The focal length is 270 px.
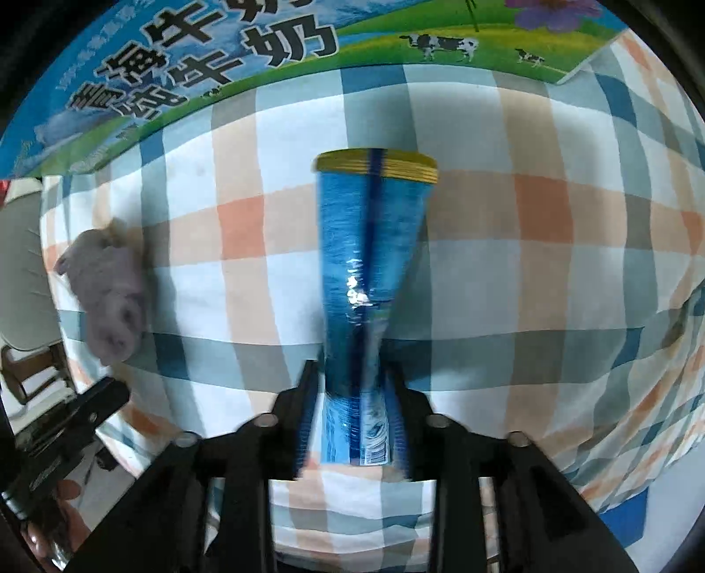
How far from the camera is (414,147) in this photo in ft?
0.31

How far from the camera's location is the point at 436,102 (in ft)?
0.28

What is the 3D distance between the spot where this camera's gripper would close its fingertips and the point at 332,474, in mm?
85

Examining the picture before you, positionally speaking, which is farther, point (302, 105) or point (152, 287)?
point (152, 287)

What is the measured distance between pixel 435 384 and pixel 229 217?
0.408 feet

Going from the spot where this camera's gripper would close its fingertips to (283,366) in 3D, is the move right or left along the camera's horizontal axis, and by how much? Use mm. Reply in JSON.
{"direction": "left", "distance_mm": 34}

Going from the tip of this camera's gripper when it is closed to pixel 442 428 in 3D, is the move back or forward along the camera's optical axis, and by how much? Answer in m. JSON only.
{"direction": "back", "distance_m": 0.061}

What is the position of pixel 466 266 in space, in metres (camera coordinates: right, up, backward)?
(0.048, 0.013, -0.104)

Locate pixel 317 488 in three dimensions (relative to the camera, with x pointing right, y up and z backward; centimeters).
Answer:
(-2.3, -13.7, -16.1)

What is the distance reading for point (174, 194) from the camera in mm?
113

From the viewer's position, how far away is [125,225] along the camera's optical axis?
12.2cm

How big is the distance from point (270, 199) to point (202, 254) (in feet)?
0.15

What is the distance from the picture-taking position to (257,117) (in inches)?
3.86

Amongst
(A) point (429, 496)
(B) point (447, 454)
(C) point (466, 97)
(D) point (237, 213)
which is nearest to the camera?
(B) point (447, 454)

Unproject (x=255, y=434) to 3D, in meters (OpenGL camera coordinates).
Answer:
(-0.026, -0.038, -0.066)

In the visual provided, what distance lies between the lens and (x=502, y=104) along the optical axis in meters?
0.08

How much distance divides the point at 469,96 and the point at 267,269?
118 mm

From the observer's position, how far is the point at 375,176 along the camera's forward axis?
7.6 cm

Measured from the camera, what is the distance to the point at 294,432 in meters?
0.07

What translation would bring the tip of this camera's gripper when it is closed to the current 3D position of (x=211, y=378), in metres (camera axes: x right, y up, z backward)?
(-0.082, -0.011, -0.011)

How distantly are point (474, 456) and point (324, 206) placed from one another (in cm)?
9.0

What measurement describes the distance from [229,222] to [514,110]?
14.0cm

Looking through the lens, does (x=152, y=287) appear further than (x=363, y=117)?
Yes

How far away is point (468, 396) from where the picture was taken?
0.392ft

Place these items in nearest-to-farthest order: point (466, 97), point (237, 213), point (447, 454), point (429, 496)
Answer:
point (447, 454) < point (466, 97) < point (237, 213) < point (429, 496)

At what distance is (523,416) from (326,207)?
0.14 meters
